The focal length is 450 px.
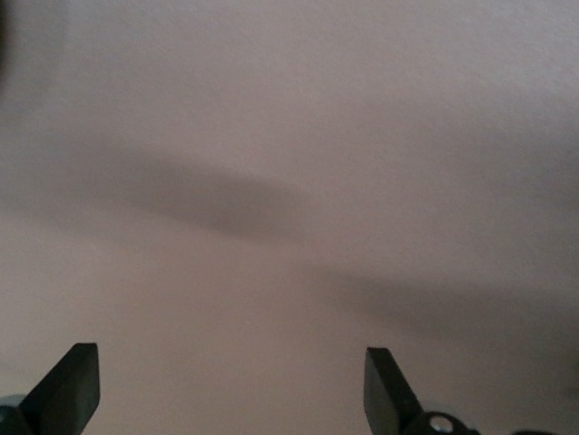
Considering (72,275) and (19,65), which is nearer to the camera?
(19,65)

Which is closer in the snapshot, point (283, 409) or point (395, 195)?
point (395, 195)

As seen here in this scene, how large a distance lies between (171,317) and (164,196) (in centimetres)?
8.7

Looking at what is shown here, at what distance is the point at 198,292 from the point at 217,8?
169 millimetres

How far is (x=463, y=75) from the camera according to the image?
0.730 feet

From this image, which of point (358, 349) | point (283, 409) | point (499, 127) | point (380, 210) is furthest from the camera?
point (283, 409)

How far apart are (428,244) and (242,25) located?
0.509ft

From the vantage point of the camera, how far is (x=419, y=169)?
0.798ft

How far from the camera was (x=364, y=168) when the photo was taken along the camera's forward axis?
246mm

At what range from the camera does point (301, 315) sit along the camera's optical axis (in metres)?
0.288

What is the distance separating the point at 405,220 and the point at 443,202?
22 mm

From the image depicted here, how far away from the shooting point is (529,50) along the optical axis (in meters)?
0.215

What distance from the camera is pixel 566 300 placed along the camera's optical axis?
264 mm

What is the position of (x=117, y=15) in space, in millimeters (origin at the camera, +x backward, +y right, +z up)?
(-227, -91, 106)

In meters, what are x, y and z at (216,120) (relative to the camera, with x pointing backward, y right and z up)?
(-0.244, -0.040, 0.053)

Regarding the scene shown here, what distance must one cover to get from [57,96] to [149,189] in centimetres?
7.4

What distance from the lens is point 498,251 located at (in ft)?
0.844

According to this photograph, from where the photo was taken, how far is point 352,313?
0.928ft

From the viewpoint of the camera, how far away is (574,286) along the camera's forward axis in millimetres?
261

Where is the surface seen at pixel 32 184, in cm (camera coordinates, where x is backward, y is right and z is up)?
(-27.2, -16.1, 2.0)

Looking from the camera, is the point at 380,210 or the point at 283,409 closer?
the point at 380,210

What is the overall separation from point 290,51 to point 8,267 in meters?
0.239

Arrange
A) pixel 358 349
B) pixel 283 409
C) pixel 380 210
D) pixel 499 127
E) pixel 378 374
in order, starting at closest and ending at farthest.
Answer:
pixel 378 374, pixel 499 127, pixel 380 210, pixel 358 349, pixel 283 409
